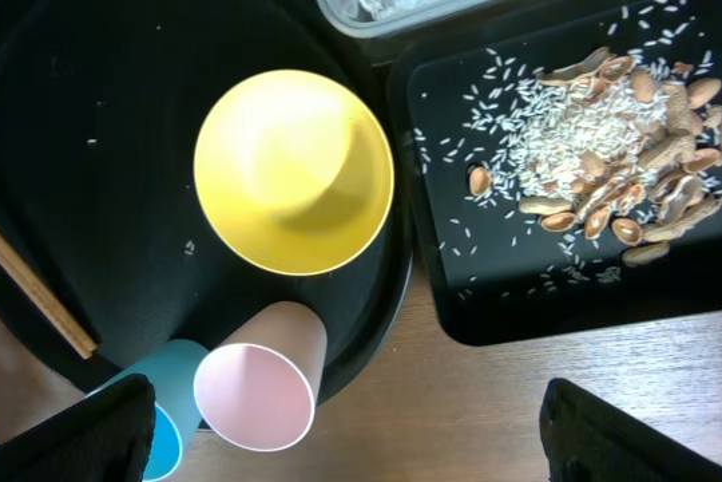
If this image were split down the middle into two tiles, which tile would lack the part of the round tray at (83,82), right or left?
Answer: right
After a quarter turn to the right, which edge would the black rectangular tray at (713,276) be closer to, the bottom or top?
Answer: bottom
